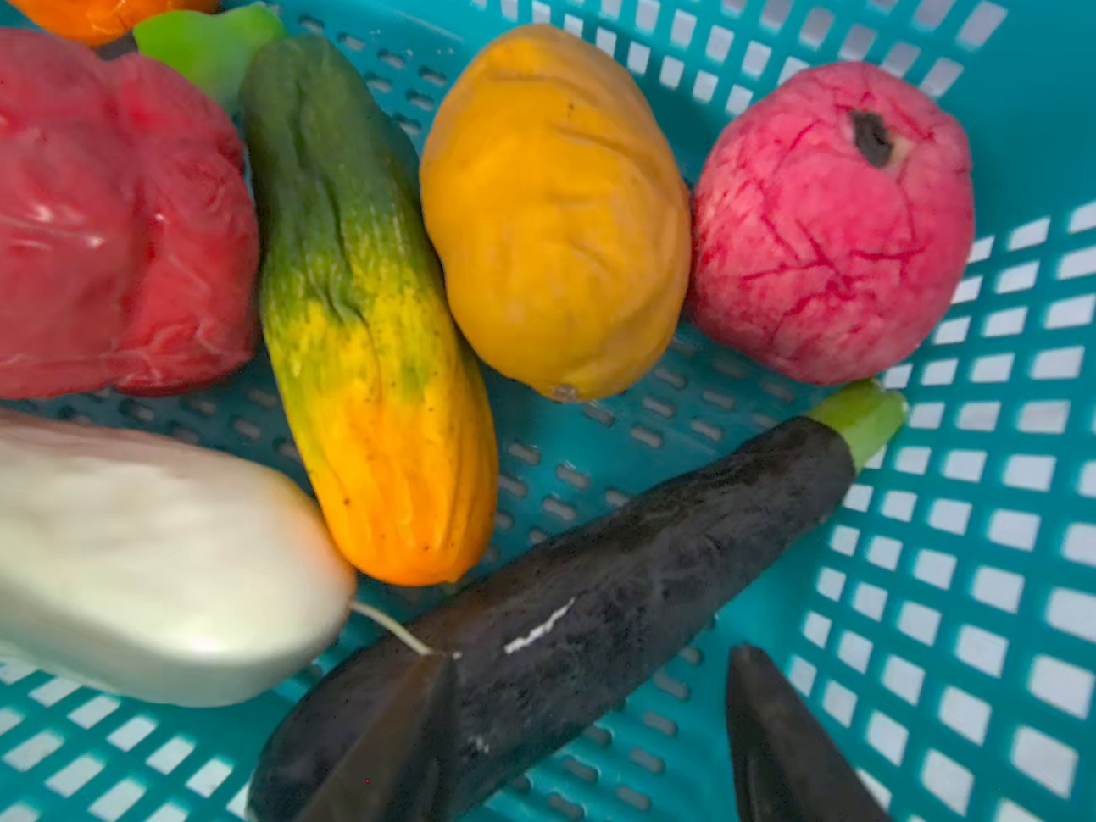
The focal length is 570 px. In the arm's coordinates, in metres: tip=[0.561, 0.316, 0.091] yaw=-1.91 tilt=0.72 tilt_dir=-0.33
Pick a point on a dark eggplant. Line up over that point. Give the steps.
Dark eggplant: at (565, 630)
Going straight down, the gripper lands at: (580, 639)
Offset right in the image ≈ -0.003 m
Offset up in the image ≈ 0.002 m
Image right, in the arm's axes = (cos(yaw), sin(yaw)) = (cos(-1.91), sin(-1.91)) = (-0.333, -0.943)
Image up, in the arm's axes = (-sin(yaw), cos(yaw)) = (0.943, -0.333)
Move = offset right × image right + offset up × image up = -0.003 × (-0.333, -0.943) + 0.002 × (0.943, -0.333) = (0.003, 0.002) m
New position = tip + move = (0.561, 0.316) + (0.003, 0.002) = (0.564, 0.318) m
Length of the move = √(0.003² + 0.002²) = 0.004 m
Lined up to begin with (within 0.02 m)? 0.004 < 0.02, so yes
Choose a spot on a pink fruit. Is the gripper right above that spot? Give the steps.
Pink fruit: at (837, 195)
Going straight down, the gripper lands at: (580, 639)
Offset right in the image ≈ 0.056 m
Offset up in the image ≈ 0.088 m
Image right, in the arm's axes = (cos(yaw), sin(yaw)) = (cos(-1.91), sin(-1.91)) = (-0.333, -0.943)
Image up, in the arm's axes = (-sin(yaw), cos(yaw)) = (0.943, -0.333)
Move = offset right × image right + offset up × image up = 0.056 × (-0.333, -0.943) + 0.088 × (0.943, -0.333) = (0.064, -0.082) m
New position = tip + move = (0.561, 0.316) + (0.064, -0.082) = (0.625, 0.234) m
Length of the move = √(0.064² + (-0.082)²) = 0.104 m
Lined up (within 0.02 m)? 0.104 ≥ 0.02, so no
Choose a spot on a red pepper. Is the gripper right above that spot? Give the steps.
Red pepper: at (74, 188)
Going straight down, the gripper lands at: (580, 639)
Offset right in the image ≈ -0.098 m
Offset up in the image ≈ 0.081 m
Image right, in the arm's axes = (cos(yaw), sin(yaw)) = (cos(-1.91), sin(-1.91)) = (-0.333, -0.943)
Image up, in the arm's axes = (-sin(yaw), cos(yaw)) = (0.943, -0.333)
Move = offset right × image right + offset up × image up = -0.098 × (-0.333, -0.943) + 0.081 × (0.943, -0.333) = (0.109, 0.065) m
New position = tip + move = (0.561, 0.316) + (0.109, 0.065) = (0.670, 0.381) m
Length of the move = √(0.109² + 0.065²) = 0.127 m
Lined up (within 0.02 m)? 0.127 ≥ 0.02, so no
